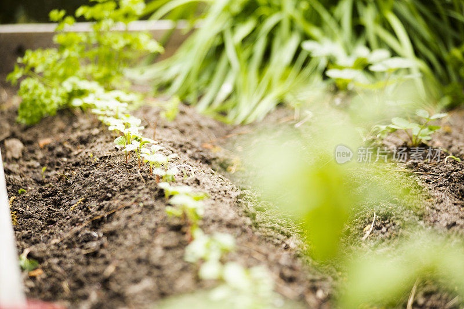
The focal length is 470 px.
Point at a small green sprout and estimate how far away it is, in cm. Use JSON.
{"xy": [413, 127], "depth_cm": 79.6}
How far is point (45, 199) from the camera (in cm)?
79.3
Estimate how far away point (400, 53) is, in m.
1.105
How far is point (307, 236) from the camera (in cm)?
73.8
